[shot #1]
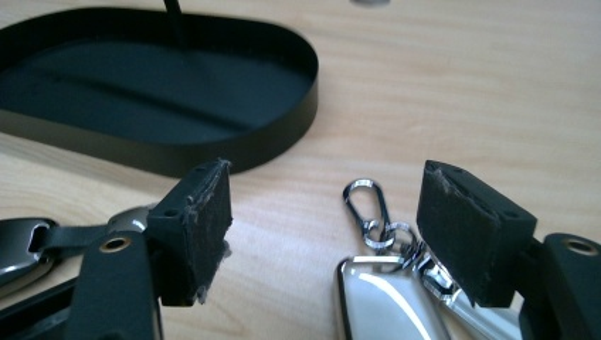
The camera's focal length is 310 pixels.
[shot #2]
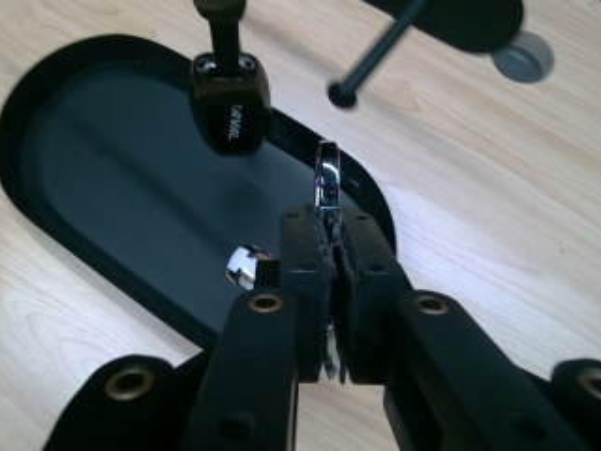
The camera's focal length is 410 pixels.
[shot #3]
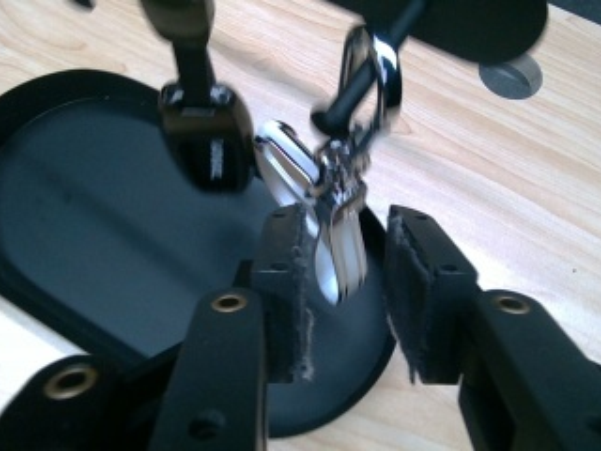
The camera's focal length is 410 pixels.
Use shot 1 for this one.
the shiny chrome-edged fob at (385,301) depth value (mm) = 119
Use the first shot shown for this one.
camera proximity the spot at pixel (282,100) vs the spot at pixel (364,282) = spot at pixel (364,282)
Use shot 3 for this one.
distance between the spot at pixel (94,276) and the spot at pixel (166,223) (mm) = 55
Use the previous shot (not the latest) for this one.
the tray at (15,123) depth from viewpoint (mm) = 292
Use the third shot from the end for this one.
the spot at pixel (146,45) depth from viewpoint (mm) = 297
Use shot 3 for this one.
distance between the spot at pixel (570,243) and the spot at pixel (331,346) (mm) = 175
